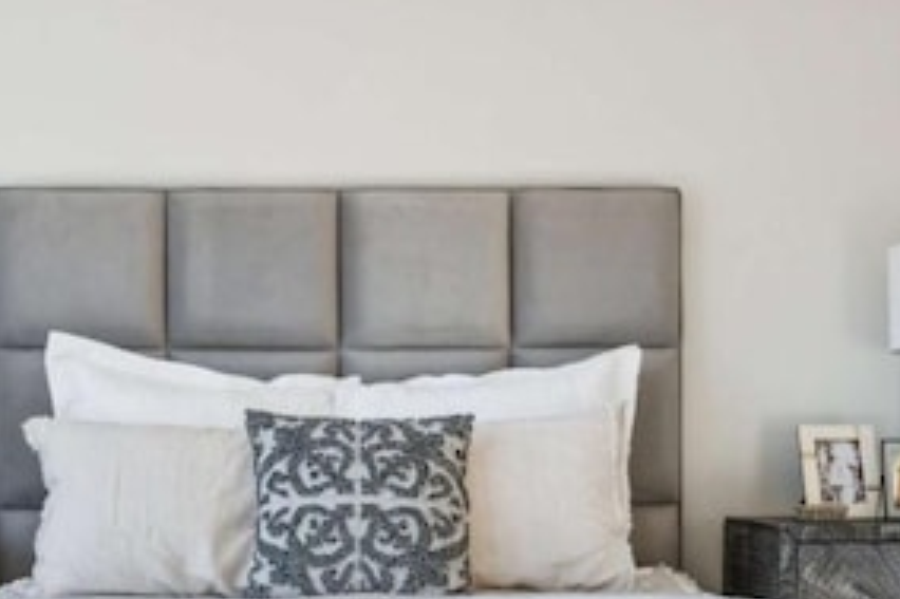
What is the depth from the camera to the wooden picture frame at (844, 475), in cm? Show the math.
Edges: (840, 423), (841, 513)
Physical size across the view ≈ 20.9 cm
Size in pixels = sqrt((841 - 840)^2 + (513 - 423)^2) = 90 px
Focal length ≈ 1580 px
Distance = focal length * physical size / size in pixels = 1580 * 20.9 / 90 = 366.9 cm
